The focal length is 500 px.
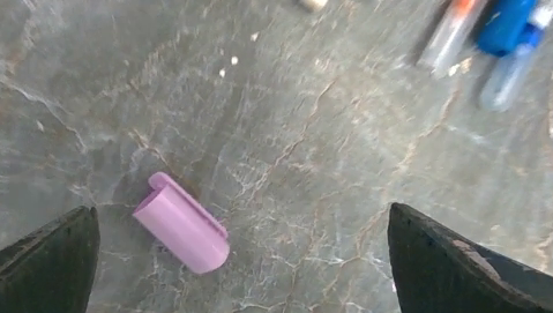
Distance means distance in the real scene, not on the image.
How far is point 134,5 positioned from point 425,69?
5.21 inches

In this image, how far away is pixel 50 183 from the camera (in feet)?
0.67

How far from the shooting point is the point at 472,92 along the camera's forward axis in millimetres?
243

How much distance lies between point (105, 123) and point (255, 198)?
73 millimetres

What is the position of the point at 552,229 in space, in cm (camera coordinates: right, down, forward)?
(14.1, 3.7, 26.3)

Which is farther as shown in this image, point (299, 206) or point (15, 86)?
point (299, 206)

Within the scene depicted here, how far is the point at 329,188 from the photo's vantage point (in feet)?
0.76

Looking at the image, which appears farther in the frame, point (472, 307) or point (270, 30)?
point (270, 30)

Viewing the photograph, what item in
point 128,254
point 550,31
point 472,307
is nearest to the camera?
point 472,307

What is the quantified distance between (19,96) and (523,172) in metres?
0.24

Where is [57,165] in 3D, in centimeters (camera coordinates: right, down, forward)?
(-9.2, 0.4, 20.2)

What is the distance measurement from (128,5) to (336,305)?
165 millimetres

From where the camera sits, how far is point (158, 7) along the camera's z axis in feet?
0.67

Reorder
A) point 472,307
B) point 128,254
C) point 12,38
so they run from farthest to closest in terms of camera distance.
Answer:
point 128,254, point 12,38, point 472,307

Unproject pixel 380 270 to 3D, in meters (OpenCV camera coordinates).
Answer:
(0.049, 0.055, 0.243)

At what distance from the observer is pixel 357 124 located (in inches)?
9.11

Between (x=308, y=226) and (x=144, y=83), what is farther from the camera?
(x=308, y=226)

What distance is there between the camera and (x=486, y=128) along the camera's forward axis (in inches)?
9.72

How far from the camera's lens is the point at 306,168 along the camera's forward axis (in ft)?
0.75

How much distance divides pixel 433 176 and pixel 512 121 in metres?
0.05

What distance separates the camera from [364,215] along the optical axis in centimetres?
23.7

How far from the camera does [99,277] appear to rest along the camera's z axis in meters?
0.21

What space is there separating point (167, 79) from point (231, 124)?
0.03 meters
